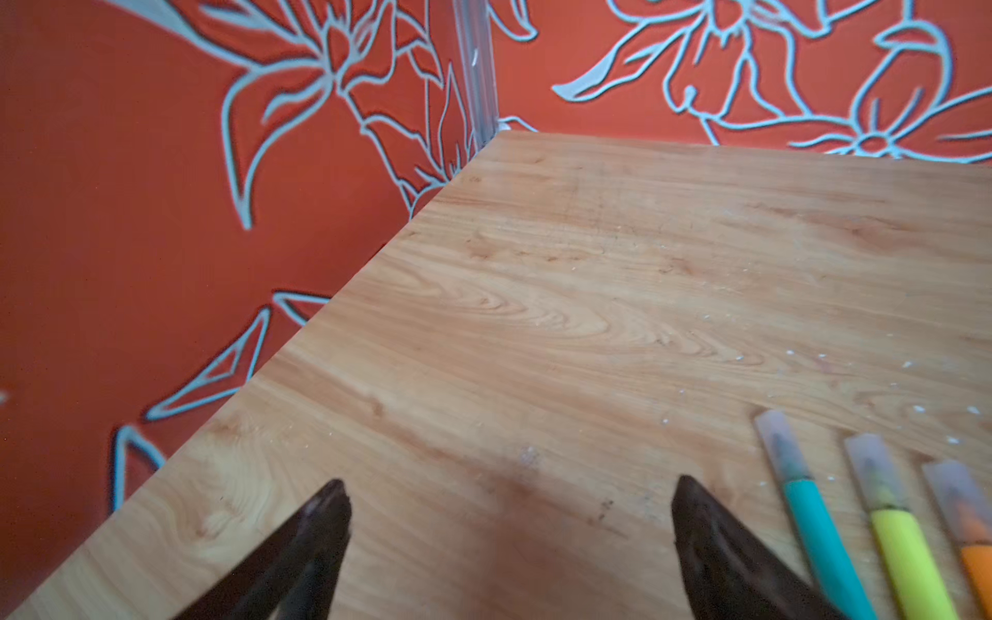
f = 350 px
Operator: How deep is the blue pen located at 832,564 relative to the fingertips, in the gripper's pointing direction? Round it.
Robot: around 2 cm
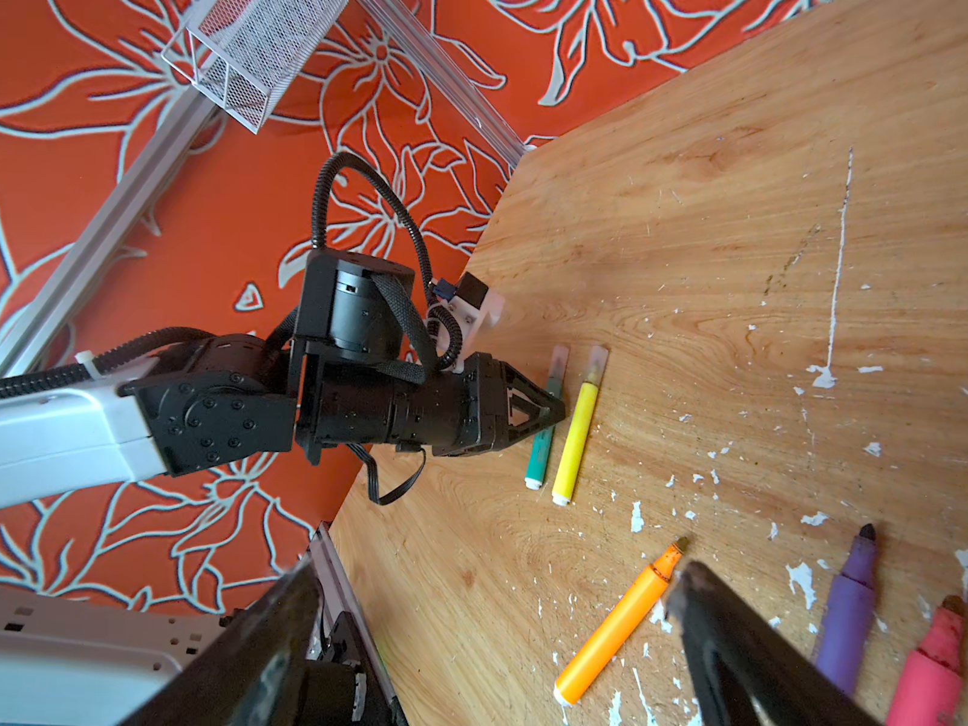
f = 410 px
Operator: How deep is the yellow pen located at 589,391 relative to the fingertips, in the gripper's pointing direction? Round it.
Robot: around 24 cm
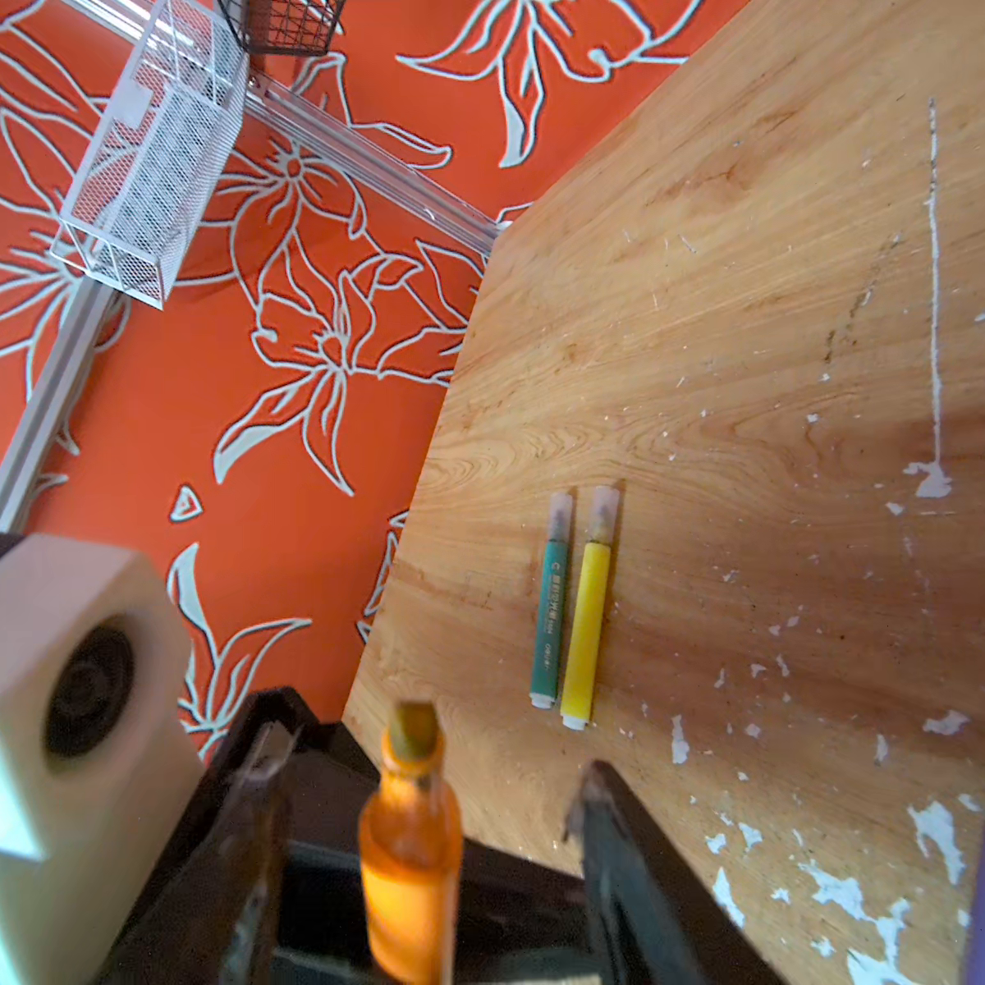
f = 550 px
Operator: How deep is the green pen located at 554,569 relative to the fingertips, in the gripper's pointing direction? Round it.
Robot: around 24 cm
